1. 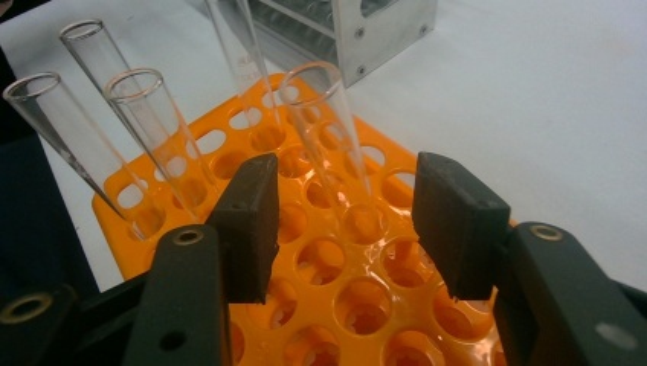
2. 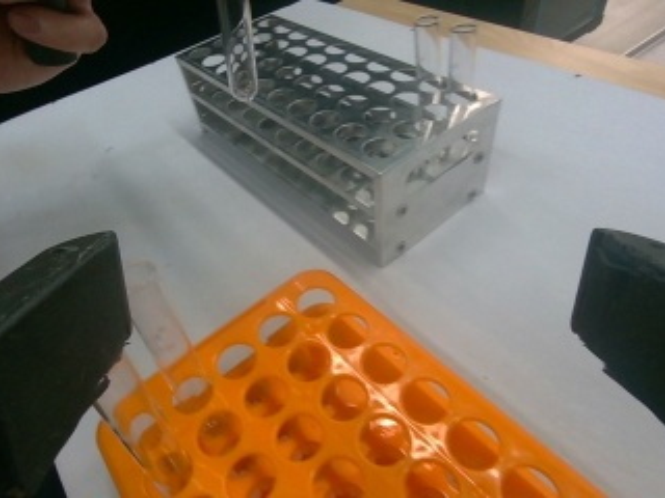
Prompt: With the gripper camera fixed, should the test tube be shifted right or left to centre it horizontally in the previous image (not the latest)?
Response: Right.

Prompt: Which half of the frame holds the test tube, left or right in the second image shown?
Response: Left.

